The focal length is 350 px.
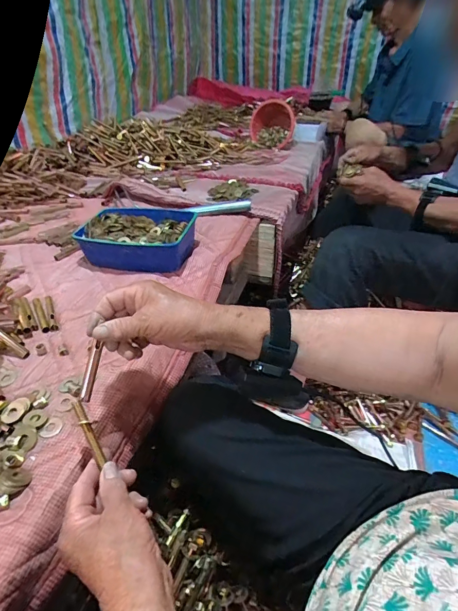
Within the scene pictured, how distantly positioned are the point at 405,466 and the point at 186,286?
2.391ft

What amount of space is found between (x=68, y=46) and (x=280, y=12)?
3.811 feet

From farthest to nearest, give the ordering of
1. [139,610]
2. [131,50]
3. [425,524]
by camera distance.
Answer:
[131,50], [425,524], [139,610]

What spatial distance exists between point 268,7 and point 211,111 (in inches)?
27.85

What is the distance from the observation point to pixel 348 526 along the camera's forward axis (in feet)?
1.153

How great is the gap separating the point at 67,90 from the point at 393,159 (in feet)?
3.998

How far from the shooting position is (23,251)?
704 millimetres

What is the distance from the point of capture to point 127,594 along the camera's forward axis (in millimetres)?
242

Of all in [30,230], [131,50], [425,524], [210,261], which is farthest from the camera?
[131,50]

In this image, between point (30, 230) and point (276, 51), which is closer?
point (30, 230)

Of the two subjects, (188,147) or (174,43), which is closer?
(188,147)

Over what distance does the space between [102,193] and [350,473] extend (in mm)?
892

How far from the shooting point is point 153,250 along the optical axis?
1.980ft

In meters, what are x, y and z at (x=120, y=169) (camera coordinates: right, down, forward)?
(-0.331, -0.416, 1.072)

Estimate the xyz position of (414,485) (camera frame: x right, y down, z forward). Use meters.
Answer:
(0.203, 0.198, 0.385)

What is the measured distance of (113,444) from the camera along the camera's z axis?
1.308ft

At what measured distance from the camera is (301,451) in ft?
1.299

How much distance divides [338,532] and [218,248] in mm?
505

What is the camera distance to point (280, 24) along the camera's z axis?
189.9 centimetres

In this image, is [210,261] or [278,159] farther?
[278,159]

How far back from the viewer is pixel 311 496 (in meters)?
0.370

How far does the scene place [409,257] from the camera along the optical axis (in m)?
0.801

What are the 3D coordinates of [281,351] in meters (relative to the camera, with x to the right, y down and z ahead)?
(0.054, 0.048, 0.362)
